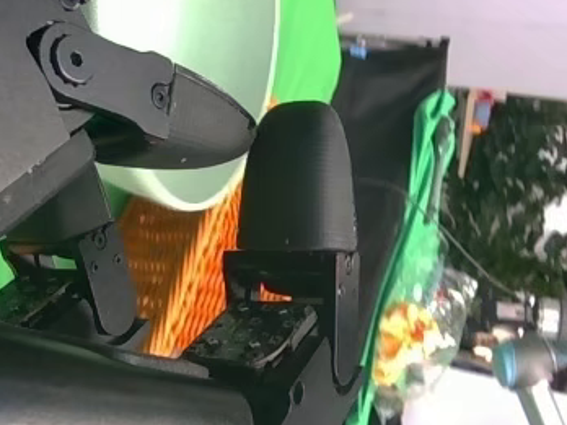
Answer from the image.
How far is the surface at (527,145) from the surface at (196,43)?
442.4 cm
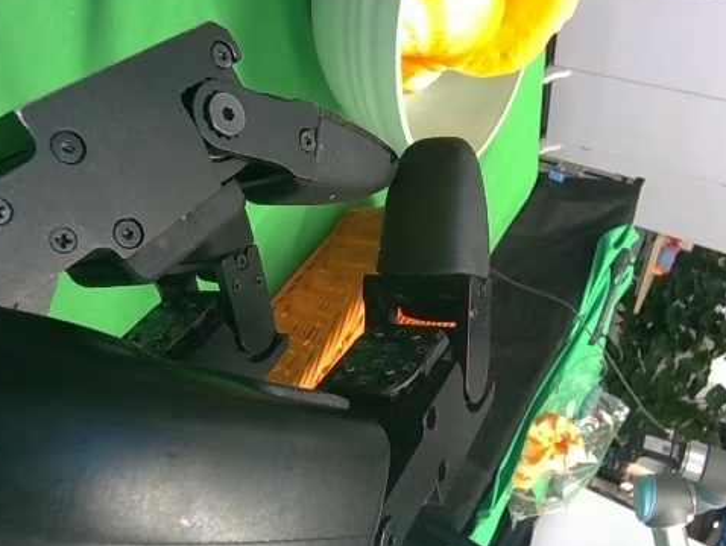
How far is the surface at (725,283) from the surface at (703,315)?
28.6 cm
